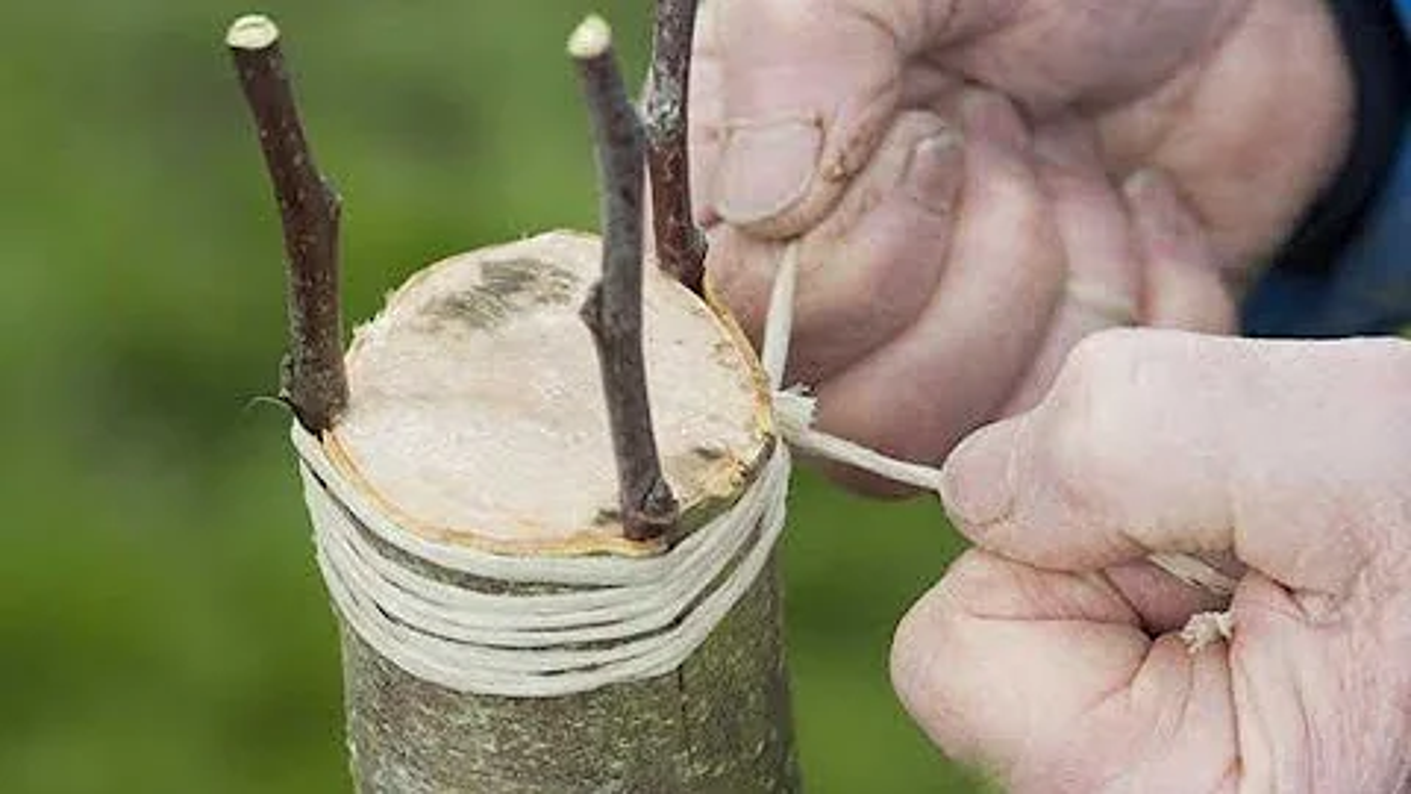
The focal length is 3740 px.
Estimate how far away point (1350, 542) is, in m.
0.589
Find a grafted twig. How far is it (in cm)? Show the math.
Location: (621, 283)
Endpoints: (598, 19), (645, 536)
Apparent size = sqrt((645 - 598)^2 + (536 - 19)^2) = 519 px
True size: about 7.3 cm
Depth = focal length * true size / apparent size = 3740 * 7.3 / 519 = 52.6 cm
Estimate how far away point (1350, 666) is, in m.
0.595
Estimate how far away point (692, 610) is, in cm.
56.8
